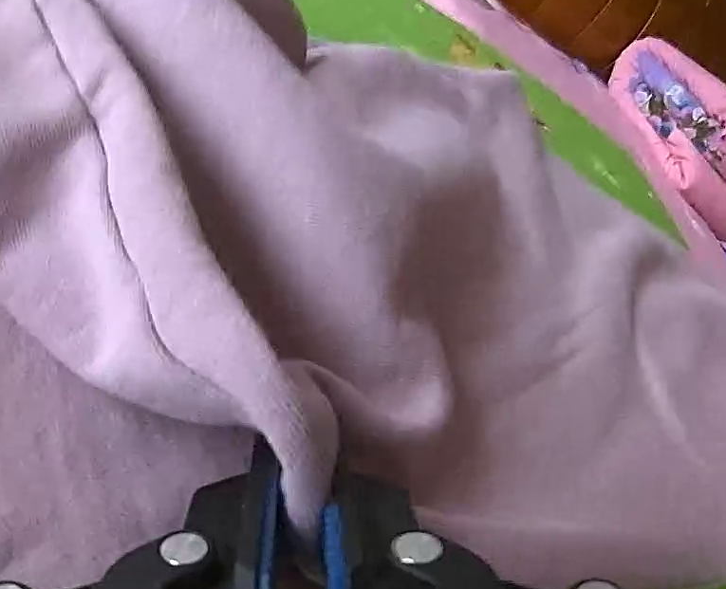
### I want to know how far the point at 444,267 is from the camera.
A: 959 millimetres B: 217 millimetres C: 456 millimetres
B: 217 millimetres

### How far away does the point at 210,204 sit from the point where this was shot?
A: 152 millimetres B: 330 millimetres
A: 152 millimetres

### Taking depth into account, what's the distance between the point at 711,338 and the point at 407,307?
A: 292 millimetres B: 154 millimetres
A: 292 millimetres

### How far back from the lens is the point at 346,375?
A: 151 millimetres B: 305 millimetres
A: 151 millimetres

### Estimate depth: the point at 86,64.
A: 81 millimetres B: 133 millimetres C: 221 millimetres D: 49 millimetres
B: 133 millimetres

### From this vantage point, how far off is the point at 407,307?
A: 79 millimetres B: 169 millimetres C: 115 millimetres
B: 169 millimetres

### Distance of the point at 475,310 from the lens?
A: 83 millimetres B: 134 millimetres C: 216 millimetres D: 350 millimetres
C: 216 millimetres

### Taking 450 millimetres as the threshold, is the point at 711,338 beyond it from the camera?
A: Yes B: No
B: No

